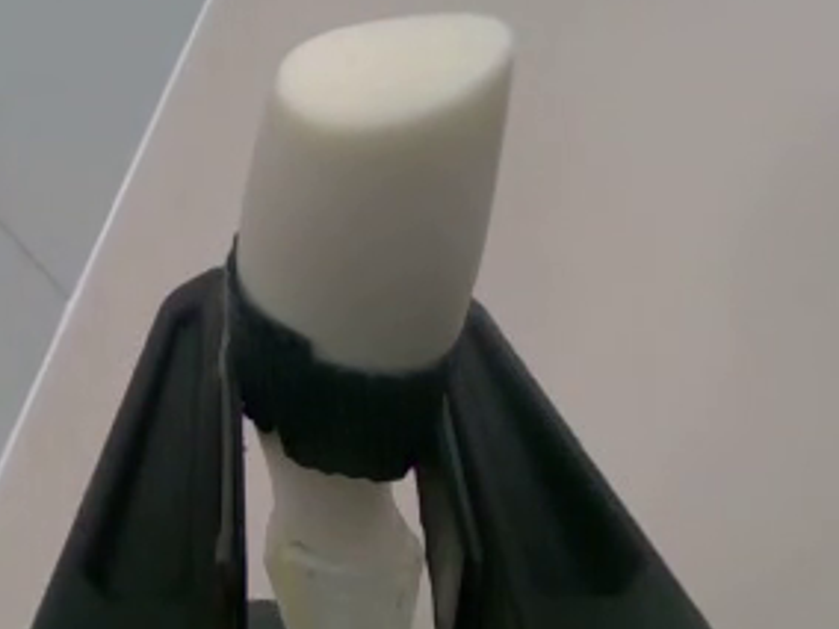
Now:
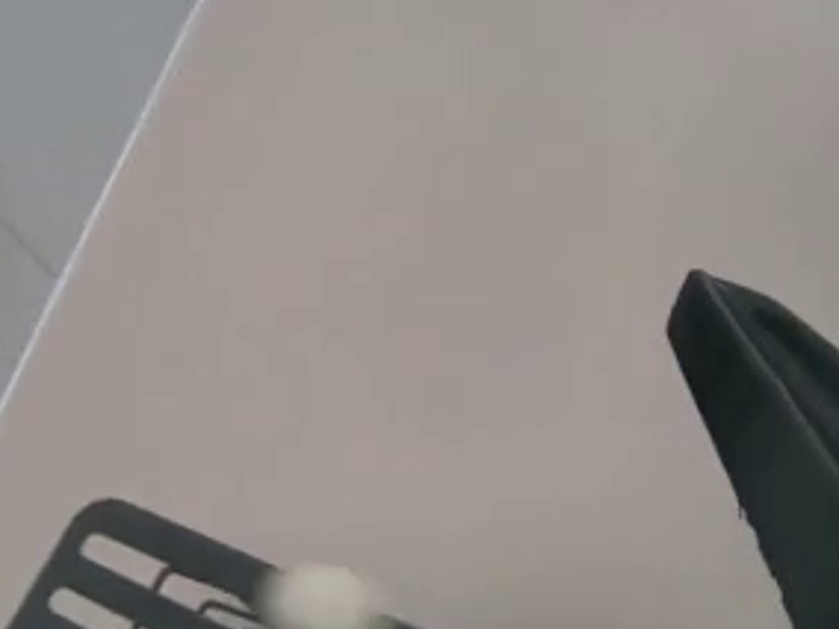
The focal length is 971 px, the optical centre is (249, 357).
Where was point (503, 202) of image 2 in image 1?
[548, 233]
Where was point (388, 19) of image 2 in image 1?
[406, 33]
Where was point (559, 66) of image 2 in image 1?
[595, 92]
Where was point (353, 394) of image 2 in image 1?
hidden
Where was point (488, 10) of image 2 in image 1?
[513, 29]
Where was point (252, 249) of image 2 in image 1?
hidden
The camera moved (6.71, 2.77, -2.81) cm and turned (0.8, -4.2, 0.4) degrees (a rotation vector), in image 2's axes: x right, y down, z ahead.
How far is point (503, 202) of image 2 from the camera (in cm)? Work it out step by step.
In image 1: (548, 233)
Lens distortion: small
Without the rotation = (548, 233) rotated by (-0.8, 4.2, -0.4) degrees = (626, 241)
Disparity in x = 626 - 503 = 123 px
Pixels from centre = 626 - 249 = 377 px
Depth = (focal length * move right - pixels from centre * move ahead) / disparity = (971 * 6.71 - 377 * (-2.81)) / 123 = (6515.41 - (-1059.37)) / 123 = 7574.78 / 123 = 61.6 cm
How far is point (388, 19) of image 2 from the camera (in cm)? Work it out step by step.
In image 1: (406, 33)
Lens distortion: small
Without the rotation = (406, 33) rotated by (-0.8, 4.2, -0.4) degrees = (477, 42)
Disparity in x = 477 - 388 = 89 px
Pixels from centre = 477 - 249 = 228 px
Depth = (focal length * move right - pixels from centre * move ahead) / disparity = (971 * 6.71 - 228 * (-2.81)) / 89 = (6515.41 - (-640.68)) / 89 = 7156.09 / 89 = 80.4 cm
